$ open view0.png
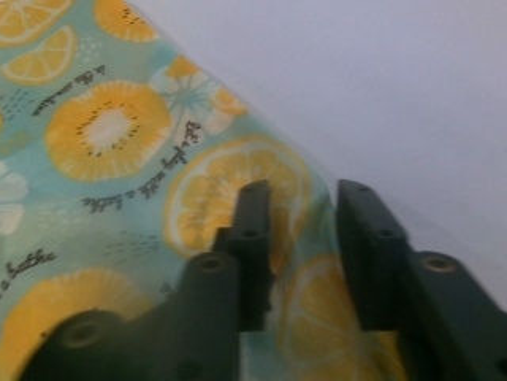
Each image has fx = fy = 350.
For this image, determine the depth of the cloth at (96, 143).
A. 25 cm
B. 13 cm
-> B
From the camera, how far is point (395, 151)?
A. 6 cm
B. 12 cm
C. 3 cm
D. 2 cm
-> B
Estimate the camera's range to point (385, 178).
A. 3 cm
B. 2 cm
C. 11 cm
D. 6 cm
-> C
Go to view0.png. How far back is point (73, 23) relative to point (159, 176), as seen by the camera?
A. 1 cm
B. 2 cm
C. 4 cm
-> C
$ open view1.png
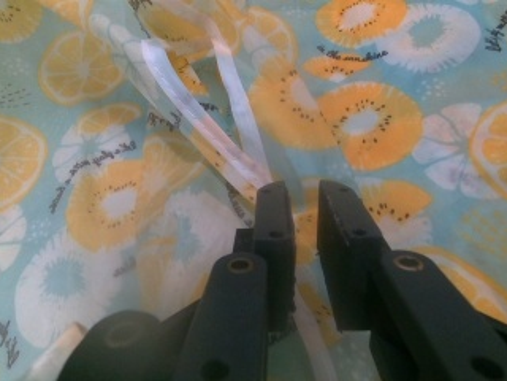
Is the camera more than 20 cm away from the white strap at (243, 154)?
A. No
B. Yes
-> A
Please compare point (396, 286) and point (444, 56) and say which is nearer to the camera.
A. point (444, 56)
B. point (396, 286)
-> B
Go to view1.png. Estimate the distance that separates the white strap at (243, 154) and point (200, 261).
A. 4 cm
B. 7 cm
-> A
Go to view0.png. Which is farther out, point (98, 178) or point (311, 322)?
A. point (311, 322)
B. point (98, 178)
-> B
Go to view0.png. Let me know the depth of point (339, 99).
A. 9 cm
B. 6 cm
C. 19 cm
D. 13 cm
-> D
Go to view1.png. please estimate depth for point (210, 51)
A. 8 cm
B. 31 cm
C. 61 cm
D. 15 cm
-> D
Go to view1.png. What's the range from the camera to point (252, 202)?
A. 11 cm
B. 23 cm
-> A
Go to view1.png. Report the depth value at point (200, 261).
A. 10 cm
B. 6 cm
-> A
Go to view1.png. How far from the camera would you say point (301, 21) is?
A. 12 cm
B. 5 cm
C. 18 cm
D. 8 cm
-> C
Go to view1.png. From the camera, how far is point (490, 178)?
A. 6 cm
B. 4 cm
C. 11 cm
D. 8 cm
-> C
